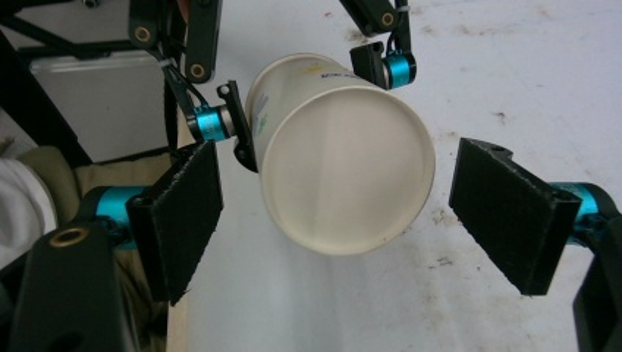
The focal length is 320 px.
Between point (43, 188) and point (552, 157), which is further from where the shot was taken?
point (43, 188)
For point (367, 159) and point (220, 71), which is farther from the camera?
point (220, 71)
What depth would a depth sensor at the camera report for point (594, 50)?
31.1 cm
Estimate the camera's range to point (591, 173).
23.5 cm
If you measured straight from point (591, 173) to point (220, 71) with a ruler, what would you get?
32.0 cm
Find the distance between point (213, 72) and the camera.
12.7 cm
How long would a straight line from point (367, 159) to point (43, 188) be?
34.3 cm
